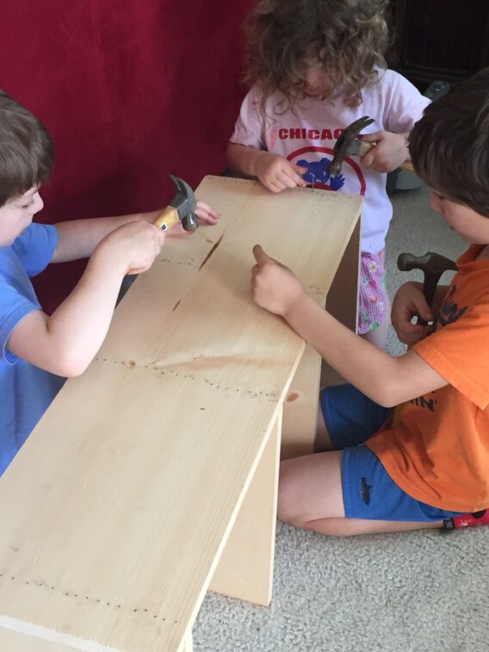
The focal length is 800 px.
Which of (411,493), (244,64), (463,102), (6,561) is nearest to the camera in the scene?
(6,561)

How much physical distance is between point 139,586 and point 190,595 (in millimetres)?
49

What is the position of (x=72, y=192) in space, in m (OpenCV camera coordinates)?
(-0.32, -0.25, 1.48)

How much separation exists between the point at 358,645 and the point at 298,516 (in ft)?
0.70

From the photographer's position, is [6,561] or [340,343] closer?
[6,561]

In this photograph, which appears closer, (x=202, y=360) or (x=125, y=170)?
(x=202, y=360)

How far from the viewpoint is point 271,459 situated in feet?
3.33

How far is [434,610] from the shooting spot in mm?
1205

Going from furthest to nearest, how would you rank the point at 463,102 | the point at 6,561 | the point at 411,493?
the point at 411,493 > the point at 463,102 > the point at 6,561

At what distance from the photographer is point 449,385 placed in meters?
1.14

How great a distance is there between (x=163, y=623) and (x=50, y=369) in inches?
13.0

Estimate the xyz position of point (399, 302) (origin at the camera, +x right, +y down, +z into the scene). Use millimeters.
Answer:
(250, -37, 1300)

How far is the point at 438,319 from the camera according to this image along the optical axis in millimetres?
1187

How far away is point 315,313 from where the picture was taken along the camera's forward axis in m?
1.03

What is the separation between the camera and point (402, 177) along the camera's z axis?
2204mm

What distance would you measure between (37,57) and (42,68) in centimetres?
2

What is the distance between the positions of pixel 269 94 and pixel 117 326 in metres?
0.57

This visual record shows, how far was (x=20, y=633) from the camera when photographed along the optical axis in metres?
0.80

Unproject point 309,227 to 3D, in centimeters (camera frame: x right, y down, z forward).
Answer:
(10, -15, 122)

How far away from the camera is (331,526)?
4.20ft

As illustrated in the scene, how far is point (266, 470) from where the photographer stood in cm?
103

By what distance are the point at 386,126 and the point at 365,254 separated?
0.80 feet

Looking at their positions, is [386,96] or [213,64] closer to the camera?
[386,96]
